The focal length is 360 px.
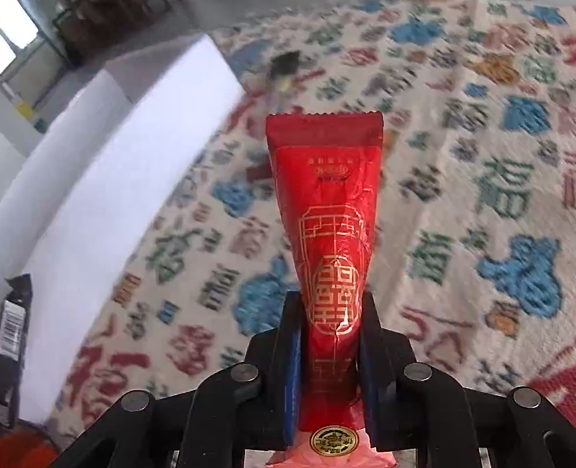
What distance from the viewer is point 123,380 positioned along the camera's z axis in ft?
0.93

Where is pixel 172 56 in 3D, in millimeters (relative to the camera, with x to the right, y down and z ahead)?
(-152, -223, 401)

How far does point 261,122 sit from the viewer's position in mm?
384

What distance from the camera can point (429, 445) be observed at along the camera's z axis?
0.06 metres

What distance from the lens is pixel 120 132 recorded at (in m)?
0.32

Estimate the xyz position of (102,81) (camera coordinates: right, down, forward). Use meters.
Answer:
(-0.336, -0.261, 0.533)

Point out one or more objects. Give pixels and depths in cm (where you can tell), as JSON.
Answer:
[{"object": "red snack packet", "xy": [328, 244], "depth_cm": 9.8}, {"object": "dark bar", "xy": [285, 70], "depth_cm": 40.3}, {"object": "white box wall", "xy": [108, 186], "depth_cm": 32.3}, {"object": "Snickers", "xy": [12, 326]}]

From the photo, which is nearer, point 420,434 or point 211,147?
point 420,434

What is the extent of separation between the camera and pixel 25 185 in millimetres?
474

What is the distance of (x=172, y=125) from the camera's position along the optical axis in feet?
1.19

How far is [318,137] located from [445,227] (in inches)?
6.23

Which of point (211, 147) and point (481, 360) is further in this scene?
point (211, 147)

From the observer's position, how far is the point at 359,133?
11.0cm

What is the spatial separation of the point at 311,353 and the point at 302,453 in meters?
0.03

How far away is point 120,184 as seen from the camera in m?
0.33

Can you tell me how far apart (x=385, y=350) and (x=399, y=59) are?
355 mm

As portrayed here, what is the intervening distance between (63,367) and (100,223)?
0.17 metres

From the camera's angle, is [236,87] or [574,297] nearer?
[574,297]
